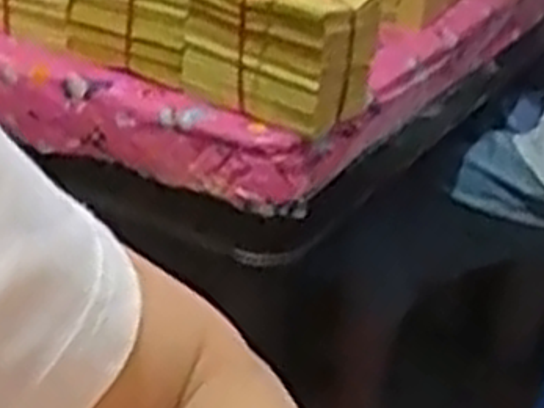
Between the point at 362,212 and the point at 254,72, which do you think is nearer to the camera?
the point at 254,72

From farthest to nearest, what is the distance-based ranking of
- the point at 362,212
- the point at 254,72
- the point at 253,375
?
the point at 362,212 → the point at 254,72 → the point at 253,375

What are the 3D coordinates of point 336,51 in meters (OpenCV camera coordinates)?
(0.063, -0.150, 1.188)

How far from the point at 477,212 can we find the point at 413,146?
0.448 feet

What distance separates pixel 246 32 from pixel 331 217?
0.876 metres

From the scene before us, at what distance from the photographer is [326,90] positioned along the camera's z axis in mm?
1207

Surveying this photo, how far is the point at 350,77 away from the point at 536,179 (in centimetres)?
53.3

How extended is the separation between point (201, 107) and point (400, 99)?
0.294m

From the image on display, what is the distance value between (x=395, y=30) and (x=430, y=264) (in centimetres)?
50.7

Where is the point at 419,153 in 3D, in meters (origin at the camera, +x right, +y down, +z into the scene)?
(0.215, -0.075, 1.777)

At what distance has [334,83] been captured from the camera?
1.205 meters

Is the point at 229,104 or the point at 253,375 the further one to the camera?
the point at 229,104

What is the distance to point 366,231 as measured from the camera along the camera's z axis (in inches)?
78.66

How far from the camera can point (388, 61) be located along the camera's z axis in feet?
4.708

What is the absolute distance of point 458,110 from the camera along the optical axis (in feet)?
5.566

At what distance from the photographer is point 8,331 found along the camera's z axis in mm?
267

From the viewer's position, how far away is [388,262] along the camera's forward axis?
2.015 m

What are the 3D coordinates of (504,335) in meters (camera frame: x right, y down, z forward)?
(0.372, 0.210, 1.964)

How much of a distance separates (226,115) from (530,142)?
655 millimetres

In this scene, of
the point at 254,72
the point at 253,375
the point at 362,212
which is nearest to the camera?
the point at 253,375

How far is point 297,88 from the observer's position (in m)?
1.196

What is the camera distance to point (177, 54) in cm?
125.9

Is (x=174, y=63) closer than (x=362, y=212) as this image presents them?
Yes
